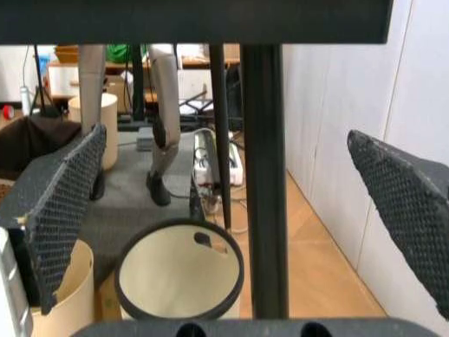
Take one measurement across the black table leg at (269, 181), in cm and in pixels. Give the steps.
True size ≈ 4.3 cm
Opposite edges: (247, 182), (285, 181)
Size in pixels = √((285 − 247)² + (182 − 181)²) = 38 px
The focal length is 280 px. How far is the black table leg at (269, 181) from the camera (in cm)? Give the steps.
Distance from the camera = focal length × true size / size in pixels = 280 × 4.3 / 38 = 31.7 cm
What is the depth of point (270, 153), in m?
0.319
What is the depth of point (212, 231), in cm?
57.6
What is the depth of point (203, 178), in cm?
154.2
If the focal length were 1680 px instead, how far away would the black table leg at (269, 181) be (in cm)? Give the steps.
Distance from the camera = focal length × true size / size in pixels = 1680 × 4.3 / 38 = 190.1 cm
